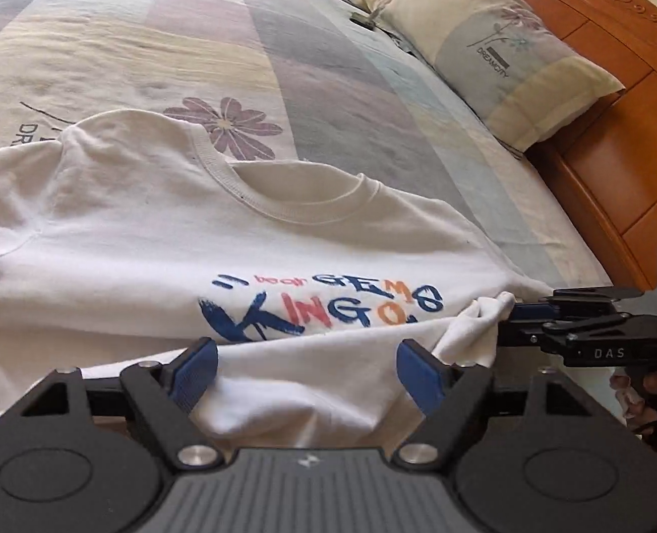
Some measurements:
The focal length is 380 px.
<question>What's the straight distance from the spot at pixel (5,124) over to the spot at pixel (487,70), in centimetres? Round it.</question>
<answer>About 89 cm.</answer>
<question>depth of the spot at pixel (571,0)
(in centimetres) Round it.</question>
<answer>About 75 cm.</answer>
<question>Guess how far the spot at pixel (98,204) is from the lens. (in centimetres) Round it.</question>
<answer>About 19 cm.</answer>
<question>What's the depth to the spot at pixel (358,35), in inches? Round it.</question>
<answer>About 31 in.</answer>
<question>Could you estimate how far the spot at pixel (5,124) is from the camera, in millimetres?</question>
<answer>About 185 mm.</answer>
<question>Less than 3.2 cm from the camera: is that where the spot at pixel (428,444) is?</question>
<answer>No.</answer>
